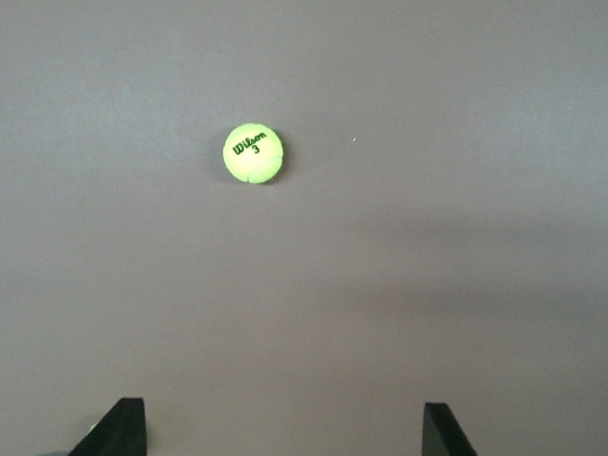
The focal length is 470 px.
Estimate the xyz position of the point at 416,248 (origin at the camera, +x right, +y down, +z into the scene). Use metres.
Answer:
(0.144, 0.026, 0.604)

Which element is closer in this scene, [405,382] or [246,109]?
[246,109]

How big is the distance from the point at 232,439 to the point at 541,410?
1.412 ft

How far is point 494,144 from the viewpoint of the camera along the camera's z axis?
58.6 centimetres

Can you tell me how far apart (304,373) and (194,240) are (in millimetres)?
228

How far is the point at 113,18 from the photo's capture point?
22.47 inches

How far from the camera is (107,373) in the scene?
62.9 cm

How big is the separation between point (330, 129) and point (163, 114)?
204 millimetres

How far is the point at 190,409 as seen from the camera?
2.081 ft

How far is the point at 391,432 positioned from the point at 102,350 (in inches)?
16.02

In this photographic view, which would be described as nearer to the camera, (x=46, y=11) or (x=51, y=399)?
(x=46, y=11)

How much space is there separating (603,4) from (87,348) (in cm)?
77.7

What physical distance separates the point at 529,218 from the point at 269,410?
0.426 metres

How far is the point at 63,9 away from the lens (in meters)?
0.570

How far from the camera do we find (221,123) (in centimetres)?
58.5

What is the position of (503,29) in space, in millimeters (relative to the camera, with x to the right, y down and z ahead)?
(240, -237, 569)

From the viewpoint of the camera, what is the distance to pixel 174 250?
0.606 metres

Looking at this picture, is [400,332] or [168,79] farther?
[400,332]

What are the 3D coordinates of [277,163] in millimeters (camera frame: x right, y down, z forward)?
(-30, -72, 545)

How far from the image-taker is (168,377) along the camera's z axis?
2.062 feet

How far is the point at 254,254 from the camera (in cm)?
60.6
